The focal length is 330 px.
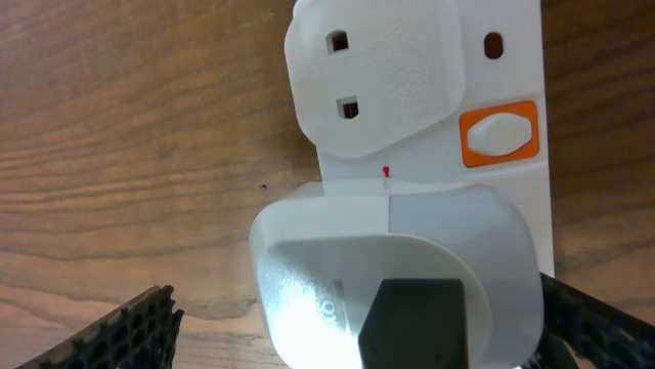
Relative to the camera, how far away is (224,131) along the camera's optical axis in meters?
0.14

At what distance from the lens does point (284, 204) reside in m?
0.08

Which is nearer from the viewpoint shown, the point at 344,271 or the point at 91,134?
the point at 344,271

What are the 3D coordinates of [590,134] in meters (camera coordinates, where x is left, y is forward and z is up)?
(-0.083, 0.103, 0.015)

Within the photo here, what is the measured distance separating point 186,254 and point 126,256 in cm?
4.0

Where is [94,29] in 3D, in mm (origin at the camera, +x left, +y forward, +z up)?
(104, 149, 69)

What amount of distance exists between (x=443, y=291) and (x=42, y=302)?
254mm

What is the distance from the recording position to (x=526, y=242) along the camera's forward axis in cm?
6.8

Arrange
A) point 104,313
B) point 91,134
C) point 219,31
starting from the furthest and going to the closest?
point 104,313
point 91,134
point 219,31

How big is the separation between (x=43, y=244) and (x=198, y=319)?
10.9 centimetres

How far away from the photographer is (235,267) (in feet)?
0.51

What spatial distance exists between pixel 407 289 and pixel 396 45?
6.1 cm

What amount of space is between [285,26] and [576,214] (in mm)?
121

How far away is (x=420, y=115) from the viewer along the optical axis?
89mm

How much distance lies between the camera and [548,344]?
0.243 ft

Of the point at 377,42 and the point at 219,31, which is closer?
the point at 377,42

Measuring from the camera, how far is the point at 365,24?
89 millimetres

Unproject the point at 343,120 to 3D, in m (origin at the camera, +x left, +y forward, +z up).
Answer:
(-0.005, 0.096, 0.018)

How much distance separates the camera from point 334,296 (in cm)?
7.6

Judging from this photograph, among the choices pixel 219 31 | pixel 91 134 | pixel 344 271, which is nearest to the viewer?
pixel 344 271

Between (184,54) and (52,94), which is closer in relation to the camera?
(184,54)

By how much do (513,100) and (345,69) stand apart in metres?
0.04

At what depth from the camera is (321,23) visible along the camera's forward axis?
9.2cm
